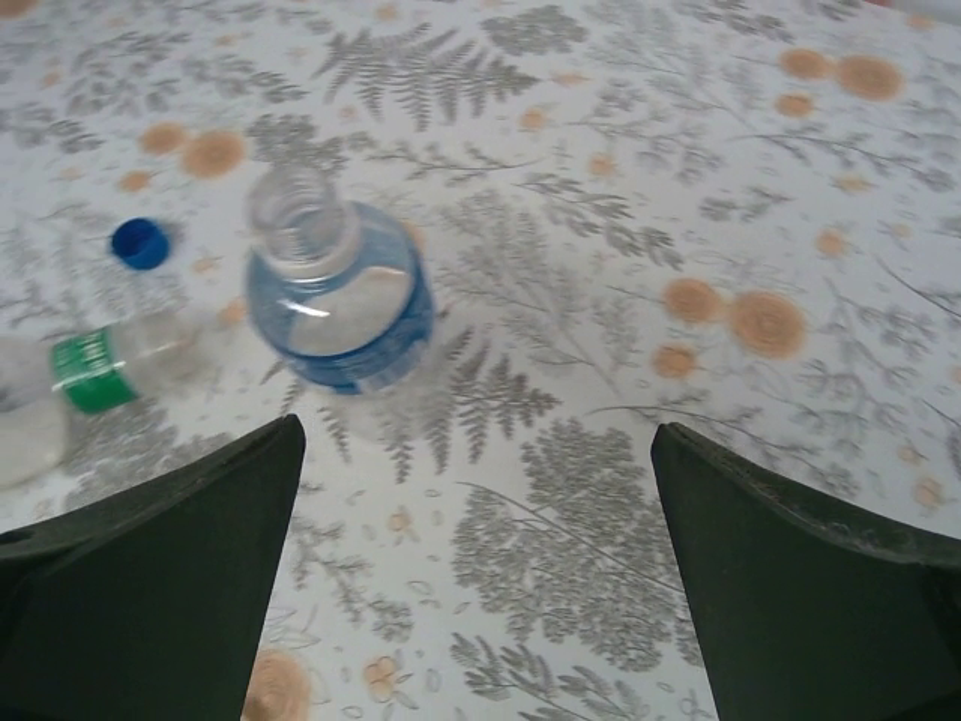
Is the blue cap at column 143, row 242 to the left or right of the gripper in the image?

left

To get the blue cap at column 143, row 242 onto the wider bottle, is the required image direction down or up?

down

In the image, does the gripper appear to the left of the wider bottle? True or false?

false

